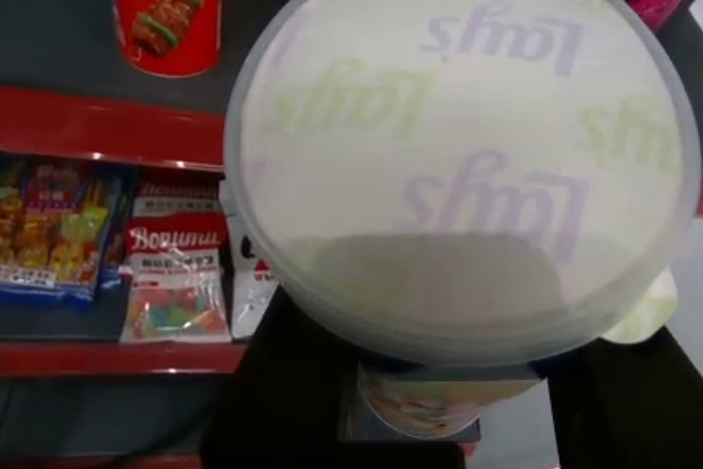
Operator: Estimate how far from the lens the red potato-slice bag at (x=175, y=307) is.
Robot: Around 0.69 m.
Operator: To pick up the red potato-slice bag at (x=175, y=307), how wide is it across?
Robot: roughly 0.11 m
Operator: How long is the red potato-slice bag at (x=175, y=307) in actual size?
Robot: I'd say 0.16 m.
